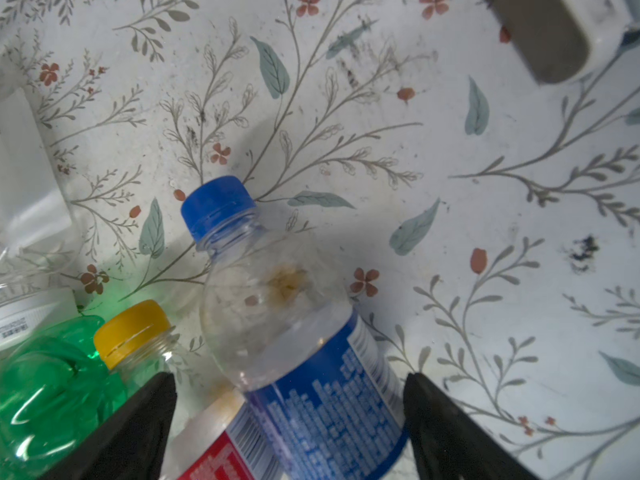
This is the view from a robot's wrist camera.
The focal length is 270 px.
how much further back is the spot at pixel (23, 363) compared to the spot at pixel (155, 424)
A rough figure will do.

1 in.

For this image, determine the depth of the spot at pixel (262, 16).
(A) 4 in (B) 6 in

B

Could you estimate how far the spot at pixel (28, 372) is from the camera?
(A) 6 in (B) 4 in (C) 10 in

B

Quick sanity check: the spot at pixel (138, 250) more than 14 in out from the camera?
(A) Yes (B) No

B

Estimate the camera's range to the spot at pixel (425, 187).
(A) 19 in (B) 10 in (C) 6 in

C

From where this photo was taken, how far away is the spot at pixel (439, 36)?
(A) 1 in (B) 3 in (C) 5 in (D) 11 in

C

